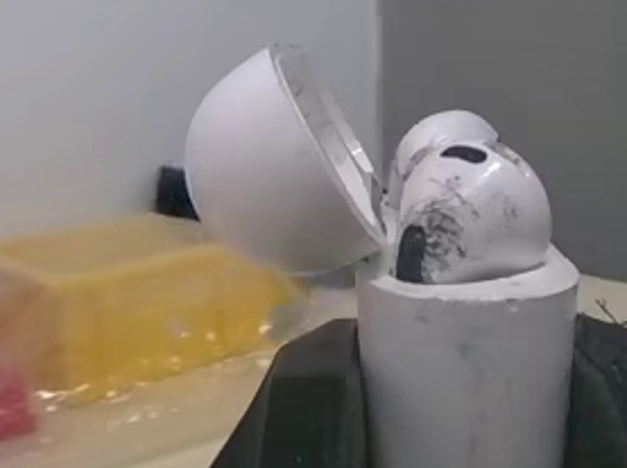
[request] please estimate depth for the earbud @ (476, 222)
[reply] The camera is 7.8 cm from the earbud @ (476, 222).
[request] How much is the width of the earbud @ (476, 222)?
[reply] About 1.4 cm.
